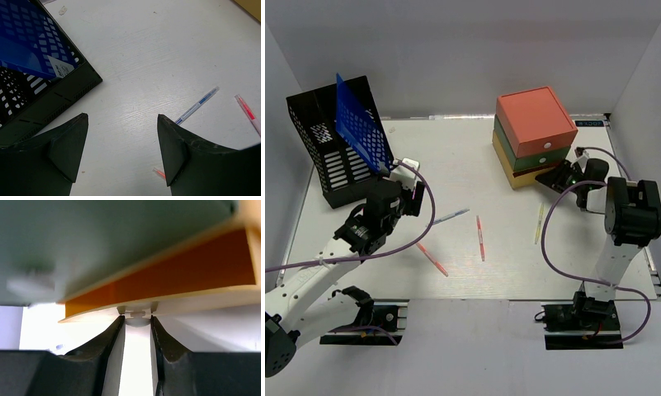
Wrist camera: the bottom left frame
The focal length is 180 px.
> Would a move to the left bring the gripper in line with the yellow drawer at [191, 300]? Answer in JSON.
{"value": false}
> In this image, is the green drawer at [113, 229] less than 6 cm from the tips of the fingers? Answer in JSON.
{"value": false}
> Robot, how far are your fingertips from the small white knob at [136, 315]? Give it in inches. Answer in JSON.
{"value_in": 0.3}
